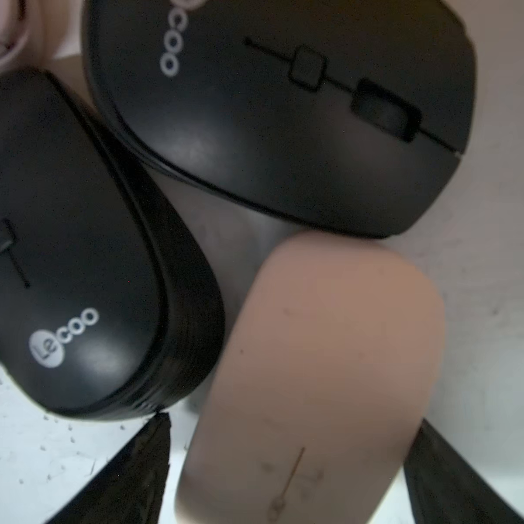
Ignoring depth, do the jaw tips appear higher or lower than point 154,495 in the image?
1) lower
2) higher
2

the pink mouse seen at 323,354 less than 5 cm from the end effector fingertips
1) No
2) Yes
2

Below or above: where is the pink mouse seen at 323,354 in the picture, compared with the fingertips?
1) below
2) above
2

